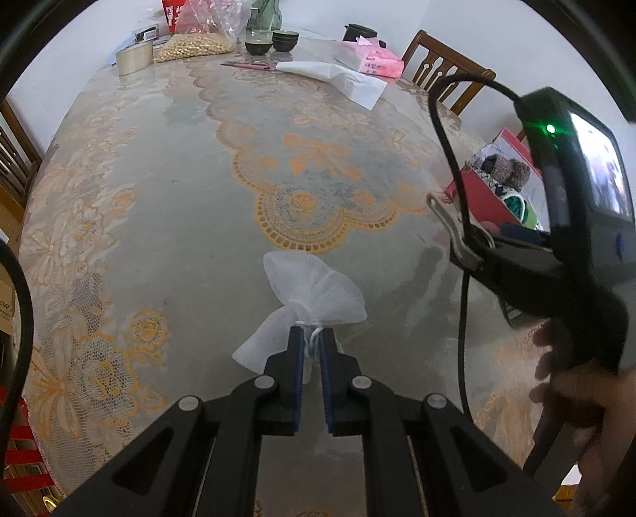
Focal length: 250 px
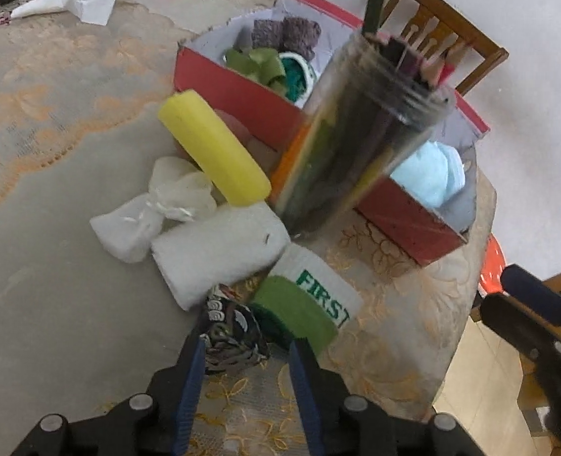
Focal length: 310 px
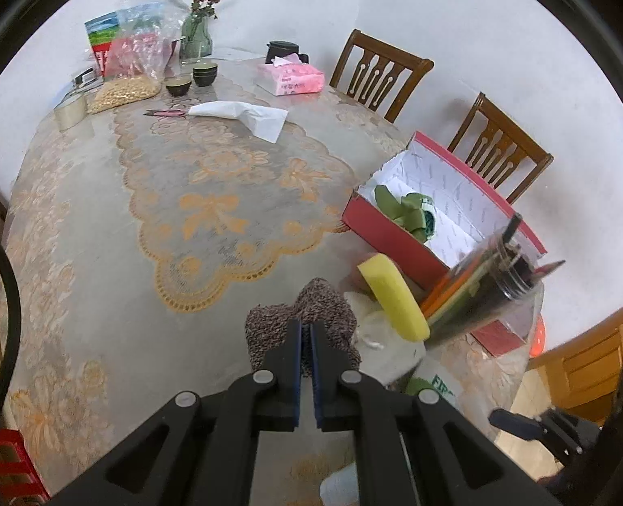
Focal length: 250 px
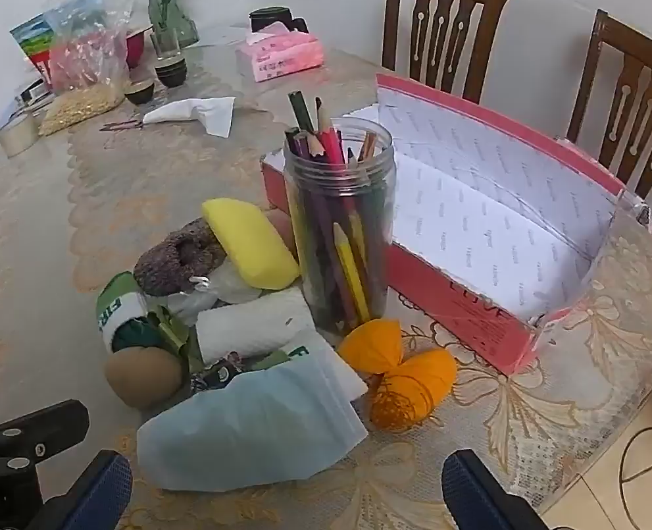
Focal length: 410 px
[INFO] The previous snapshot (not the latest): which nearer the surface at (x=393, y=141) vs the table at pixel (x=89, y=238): The table at pixel (x=89, y=238)
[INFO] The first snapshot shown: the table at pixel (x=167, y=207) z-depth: 162 mm
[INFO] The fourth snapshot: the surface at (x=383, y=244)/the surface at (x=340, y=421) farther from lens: The surface at (x=383, y=244)
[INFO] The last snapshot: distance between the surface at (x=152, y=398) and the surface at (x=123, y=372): 26 mm
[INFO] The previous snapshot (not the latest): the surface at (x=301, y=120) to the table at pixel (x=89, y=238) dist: 399 mm
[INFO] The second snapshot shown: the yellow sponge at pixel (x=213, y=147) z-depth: 134 mm
